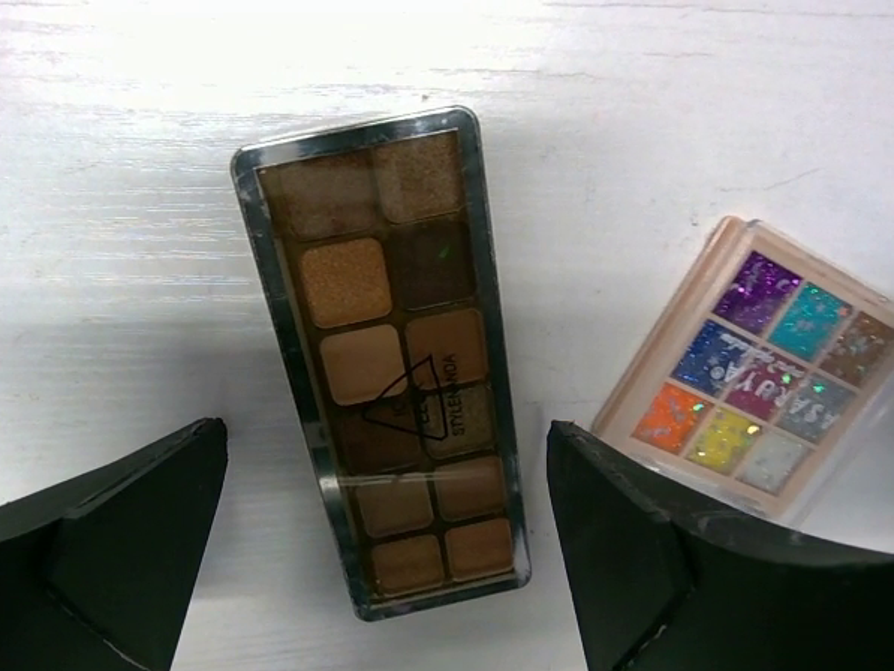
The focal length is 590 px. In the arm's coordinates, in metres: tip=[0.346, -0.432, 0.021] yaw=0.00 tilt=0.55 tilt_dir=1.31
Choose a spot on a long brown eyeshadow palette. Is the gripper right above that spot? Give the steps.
Long brown eyeshadow palette: pixel (366, 216)
Going straight down, the gripper lands at: (382, 429)
Offset right in the picture ~ -0.003 m
Offset up in the picture ~ 0.054 m
Picture right, in the arm's axes = (cos(yaw), sin(yaw)) = (cos(0.00), sin(0.00)) = (1.000, 0.000)
Picture up, in the arm's axes = (-sin(yaw), cos(yaw)) = (0.000, 1.000)
Move = offset right * picture right + offset up * picture up = -0.003 * (1.000, 0.000) + 0.054 * (0.000, 1.000) = (-0.003, 0.054) m
New position = tip + move = (0.346, -0.432) + (-0.003, 0.054) = (0.343, -0.378) m
Length of the move = sqrt((-0.003)**2 + 0.054**2) = 0.054 m
Lined up (within 0.02 m)? 0.054 >= 0.02, so no
